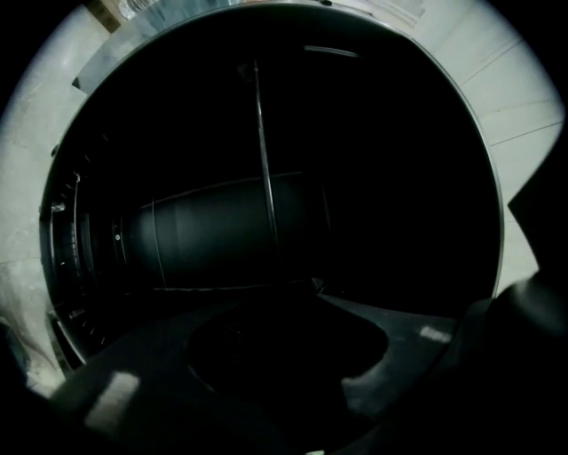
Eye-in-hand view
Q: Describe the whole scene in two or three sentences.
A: A wide, distorted view is filled mostly by a very dark, rounded shape with a thin, shiny line running down its middle. Pale surfaces show around its left, top and right edges. Dark, blurry parts, probably belonging to the gripper, cover the bottom of the view.
Q: Please report the distance between the lens and point (x=175, y=222).
A: 29.9 cm
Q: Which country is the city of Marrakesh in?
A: Morocco
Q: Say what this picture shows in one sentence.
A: It shows a large, dark, rounded shape surrounded by pale surfaces, seen through a wide-angle camera with dark parts along the bottom.
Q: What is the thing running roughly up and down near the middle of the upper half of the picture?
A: A thin, shiny line or strip
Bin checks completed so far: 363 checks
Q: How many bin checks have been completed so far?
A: 363 checks
Q: what is distance of the point at pixel (x=222, y=231) to the camera
A: 30.7 cm
